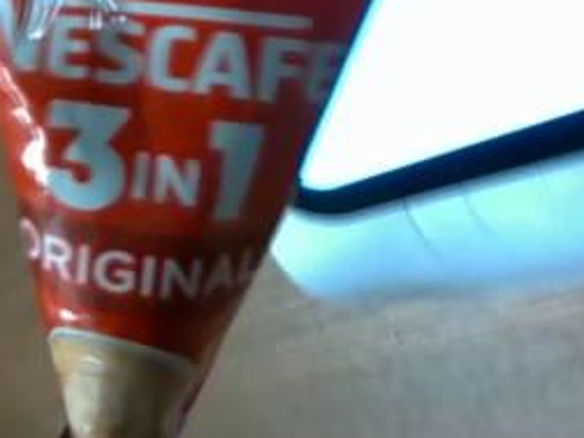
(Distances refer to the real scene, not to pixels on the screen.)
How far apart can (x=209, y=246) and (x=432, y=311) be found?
0.145m

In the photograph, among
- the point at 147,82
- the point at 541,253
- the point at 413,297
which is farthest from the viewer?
the point at 413,297

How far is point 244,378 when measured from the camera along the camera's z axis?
0.822 feet

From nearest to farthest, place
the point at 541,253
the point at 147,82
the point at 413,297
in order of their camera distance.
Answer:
the point at 147,82
the point at 541,253
the point at 413,297

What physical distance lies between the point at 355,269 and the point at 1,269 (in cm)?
20.9

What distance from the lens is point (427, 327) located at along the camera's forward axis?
0.206 meters

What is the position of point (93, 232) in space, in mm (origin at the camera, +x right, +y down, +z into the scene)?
(-18, 1, 67)

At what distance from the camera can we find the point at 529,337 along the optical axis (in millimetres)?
190

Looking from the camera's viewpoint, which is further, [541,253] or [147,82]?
[541,253]

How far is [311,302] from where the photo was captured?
0.229 meters

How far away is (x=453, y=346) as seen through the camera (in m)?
0.202

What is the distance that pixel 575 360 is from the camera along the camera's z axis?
0.185 meters

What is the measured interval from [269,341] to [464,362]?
2.49 inches

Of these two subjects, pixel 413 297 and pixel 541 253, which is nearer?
pixel 541 253

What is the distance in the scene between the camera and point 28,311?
33.7 centimetres

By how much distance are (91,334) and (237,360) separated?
187 mm

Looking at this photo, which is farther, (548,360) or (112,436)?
(548,360)

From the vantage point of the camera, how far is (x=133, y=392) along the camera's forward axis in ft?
0.231

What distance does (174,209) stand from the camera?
6.6 cm

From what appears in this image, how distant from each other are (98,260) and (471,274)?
0.462ft

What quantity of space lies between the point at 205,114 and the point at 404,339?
15.6 centimetres

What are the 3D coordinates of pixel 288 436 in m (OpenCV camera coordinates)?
(-0.002, 0.067, 0.242)

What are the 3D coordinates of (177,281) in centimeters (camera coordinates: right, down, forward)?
(-1.0, 0.6, 6.8)
